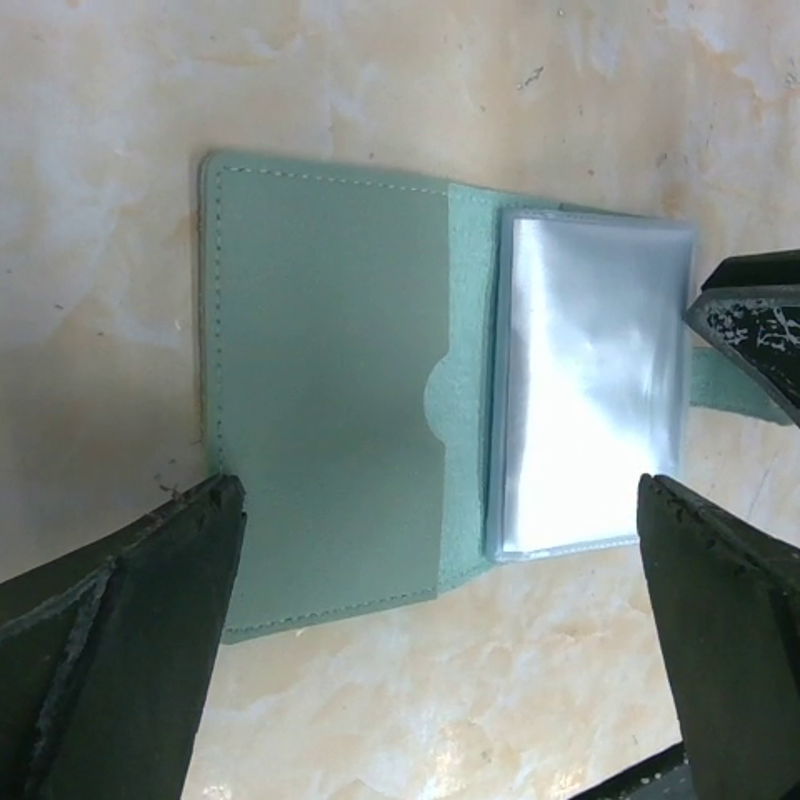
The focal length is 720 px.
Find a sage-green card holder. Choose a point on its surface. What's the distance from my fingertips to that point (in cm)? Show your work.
Where the fingertips would meet: pixel (436, 494), depth ≈ 14.9 cm
Sage-green card holder: pixel (349, 257), depth ≈ 16.5 cm
Ahead = object depth - fingertip depth = 16.5 - 14.9 = 1.6 cm
Right of the fingertips ≈ -2.0 cm
Down from the fingertips ≈ -5.2 cm
Straight-line distance = √(ahead² + right² + down²) = √(1.6² + (-2.0)² + (-5.2)²) = 5.8 cm
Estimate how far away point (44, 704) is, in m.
0.07
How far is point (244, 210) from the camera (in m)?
0.15
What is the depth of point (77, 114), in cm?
12.7
